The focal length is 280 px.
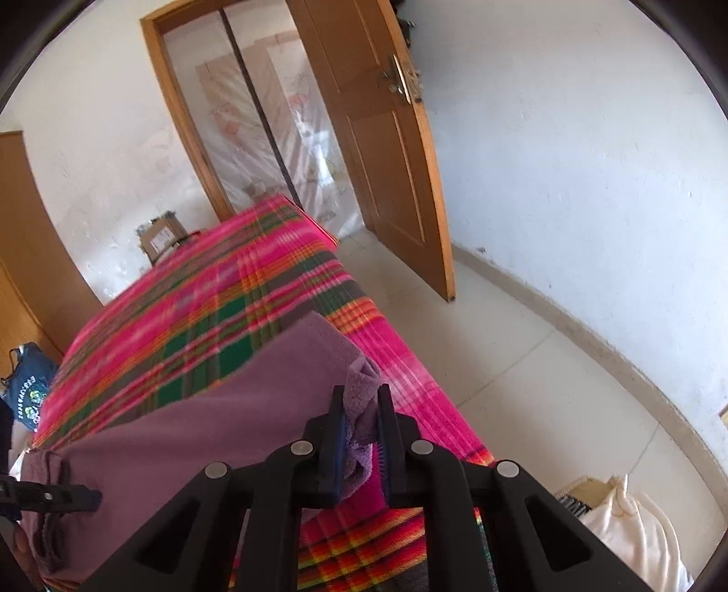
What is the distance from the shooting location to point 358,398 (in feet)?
0.364

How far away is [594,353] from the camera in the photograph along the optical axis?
0.717 metres

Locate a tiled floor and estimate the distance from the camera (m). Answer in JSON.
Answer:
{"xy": [523, 364], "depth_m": 0.832}

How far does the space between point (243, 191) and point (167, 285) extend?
52.77 inches

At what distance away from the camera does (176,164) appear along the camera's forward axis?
3.325ft

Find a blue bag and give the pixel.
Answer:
(27, 387)

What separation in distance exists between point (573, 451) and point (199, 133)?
2.212 meters

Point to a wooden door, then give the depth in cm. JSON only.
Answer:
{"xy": [387, 160], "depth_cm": 103.9}

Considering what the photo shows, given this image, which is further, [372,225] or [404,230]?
[372,225]

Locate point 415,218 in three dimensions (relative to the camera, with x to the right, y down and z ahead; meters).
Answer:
(0.222, -0.417, 1.087)

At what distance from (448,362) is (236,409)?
2.926 feet

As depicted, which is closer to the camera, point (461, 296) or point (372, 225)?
point (461, 296)

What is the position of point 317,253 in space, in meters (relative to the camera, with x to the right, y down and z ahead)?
(-0.047, -0.072, 0.296)

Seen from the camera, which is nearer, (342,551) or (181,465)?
(342,551)

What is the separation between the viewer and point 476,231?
113.1 centimetres

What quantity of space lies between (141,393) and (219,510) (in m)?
0.253

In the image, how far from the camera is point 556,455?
0.587m

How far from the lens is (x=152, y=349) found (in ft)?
0.872

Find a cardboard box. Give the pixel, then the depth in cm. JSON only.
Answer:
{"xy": [162, 237], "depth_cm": 107.5}

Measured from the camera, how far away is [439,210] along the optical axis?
89.7 centimetres

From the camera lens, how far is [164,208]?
3.606 feet
